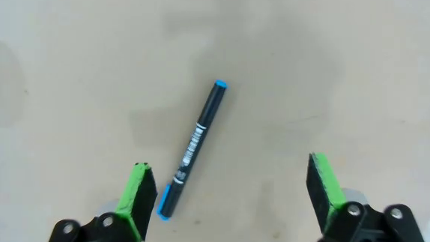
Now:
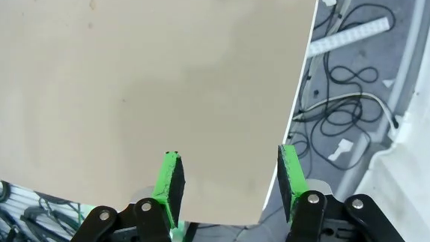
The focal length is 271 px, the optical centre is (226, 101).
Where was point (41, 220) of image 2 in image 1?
out of view
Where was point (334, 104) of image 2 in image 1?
hidden
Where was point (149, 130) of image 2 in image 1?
out of view
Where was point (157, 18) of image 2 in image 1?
hidden
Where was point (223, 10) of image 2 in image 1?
hidden
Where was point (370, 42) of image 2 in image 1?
hidden
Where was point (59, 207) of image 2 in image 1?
out of view
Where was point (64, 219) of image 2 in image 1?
out of view
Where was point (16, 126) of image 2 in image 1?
out of view
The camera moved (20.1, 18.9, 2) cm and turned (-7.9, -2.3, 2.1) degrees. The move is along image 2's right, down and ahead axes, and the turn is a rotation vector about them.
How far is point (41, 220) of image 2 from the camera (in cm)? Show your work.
Match in image 1: out of view, so can't triangulate
Depth ~ 56.7 cm
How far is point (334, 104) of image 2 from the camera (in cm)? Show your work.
Match in image 1: hidden, so can't triangulate
Depth ~ 123.5 cm
